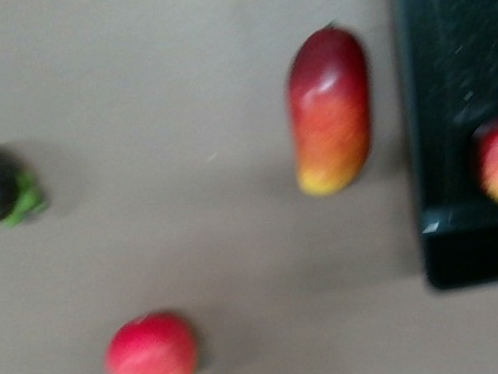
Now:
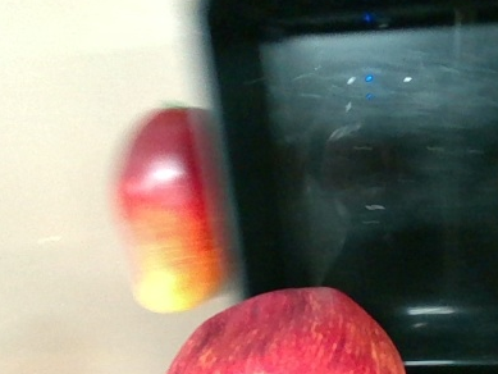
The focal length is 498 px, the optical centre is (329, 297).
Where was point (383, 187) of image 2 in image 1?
[471, 79]
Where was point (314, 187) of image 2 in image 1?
[419, 86]
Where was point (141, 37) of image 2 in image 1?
out of view
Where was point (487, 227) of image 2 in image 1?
out of view
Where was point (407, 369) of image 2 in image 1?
[496, 227]
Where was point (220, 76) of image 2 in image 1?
out of view
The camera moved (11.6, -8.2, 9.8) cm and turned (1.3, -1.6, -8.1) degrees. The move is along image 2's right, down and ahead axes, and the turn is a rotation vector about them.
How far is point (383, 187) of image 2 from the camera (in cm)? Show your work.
Same point in image 1: (471, 79)
Lens distortion: small
Without the rotation = (471, 79) rotated by (-1.3, 1.6, 8.1) degrees = (513, 113)
Shift in x = 513 - 383 = 130 px
Pixels from centre = 513 - 329 = 184 px
Depth = (focal length × move right - pixels from centre × move ahead) / shift = (498 × 11.6 - 184 × 9.8) / 130 = (5776.8 - 1803.2) / 130 = 3973.6 / 130 = 30.6 cm
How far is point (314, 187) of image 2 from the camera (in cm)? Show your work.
Same point in image 1: (419, 86)
Lens distortion: small
Without the rotation = (419, 86) rotated by (-1.3, 1.6, 8.1) degrees = (461, 114)
Shift in x = 461 - 314 = 147 px
Pixels from centre = 461 - 329 = 132 px
Depth = (focal length × move right - pixels from centre × move ahead) / shift = (498 × 11.6 - 132 × 9.8) / 147 = (5776.8 - 1293.6) / 147 = 4483.2 / 147 = 30.5 cm
